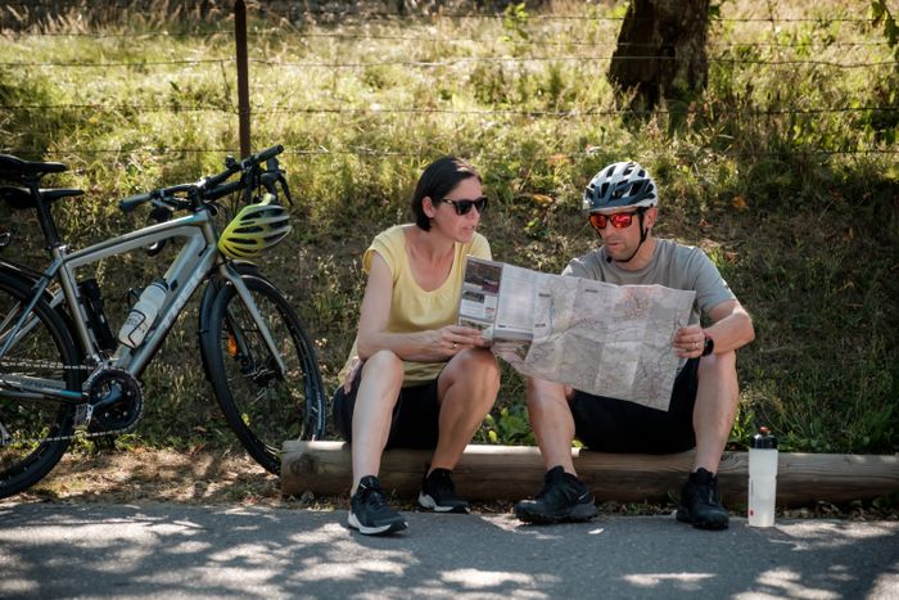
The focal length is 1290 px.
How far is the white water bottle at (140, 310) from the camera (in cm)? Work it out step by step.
Edge pixels: (162, 279), (125, 345)
True size: about 35.4 cm
Size in pixels = sqrt((162 - 125)^2 + (345 - 279)^2) = 76 px
Distance from the camera = focal length * true size / size in pixels = 1290 * 35.4 / 76 = 600.9 cm
